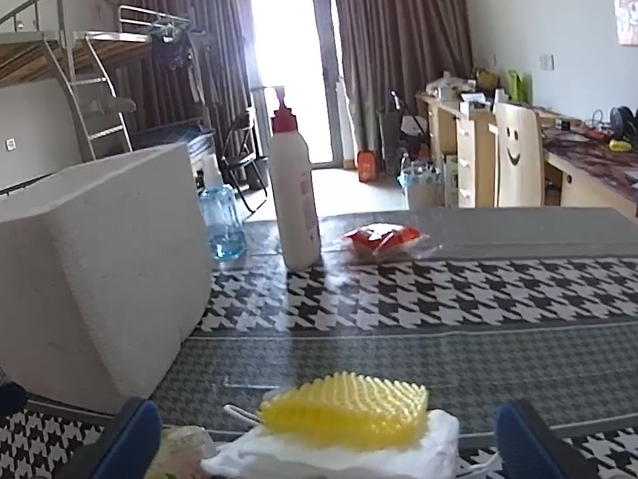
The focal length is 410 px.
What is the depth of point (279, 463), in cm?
12.8
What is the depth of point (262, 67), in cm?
348.6
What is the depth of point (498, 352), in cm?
28.3
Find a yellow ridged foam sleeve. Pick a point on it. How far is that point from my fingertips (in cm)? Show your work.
Where the fingertips would meet: pixel (331, 397), depth ~ 12.9 cm
Yellow ridged foam sleeve: pixel (346, 409), depth ~ 16.1 cm
Ahead = object depth - fingertip depth = 16.1 - 12.9 = 3.2 cm
Right of the fingertips ~ 0.7 cm
Down from the fingertips ~ 1.4 cm
Distance = sqrt(ahead**2 + right**2 + down**2) = sqrt(3.2**2 + 0.7**2 + 1.4**2) = 3.6 cm
